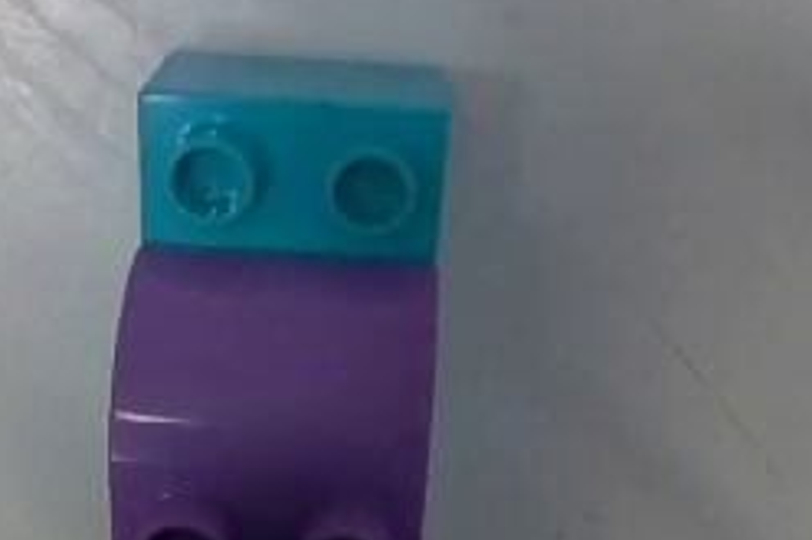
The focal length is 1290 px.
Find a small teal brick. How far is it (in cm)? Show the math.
Pixel: (293, 152)
Edges: (139, 147), (446, 166)
Apparent size = √((446 − 139)² + (166 − 147)²) = 308 px
True size ≈ 3.0 cm
Distance = focal length × true size ÷ apparent size = 1290 × 3.0 ÷ 308 = 12.6 cm
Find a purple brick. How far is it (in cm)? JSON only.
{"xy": [273, 486], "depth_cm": 12.4}
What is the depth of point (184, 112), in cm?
12.3
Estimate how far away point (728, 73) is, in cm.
14.2
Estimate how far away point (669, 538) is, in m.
0.170
